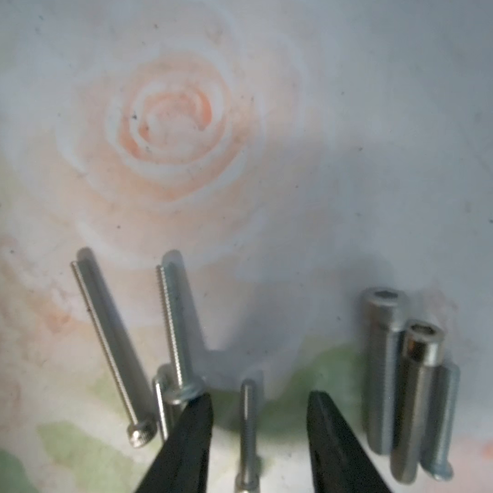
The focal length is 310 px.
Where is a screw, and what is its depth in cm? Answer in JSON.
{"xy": [141, 429], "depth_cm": 9.7}
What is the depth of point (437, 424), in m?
0.101
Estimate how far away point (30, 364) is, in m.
0.098
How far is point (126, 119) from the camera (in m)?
0.090
